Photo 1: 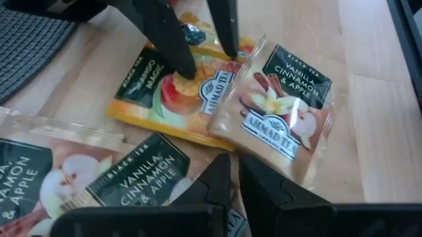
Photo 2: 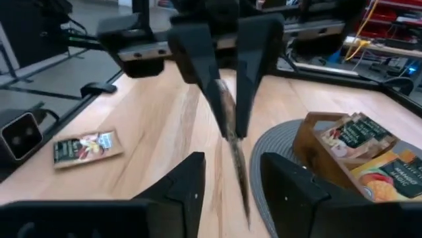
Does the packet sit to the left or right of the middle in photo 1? right
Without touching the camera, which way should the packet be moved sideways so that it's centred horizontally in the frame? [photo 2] right
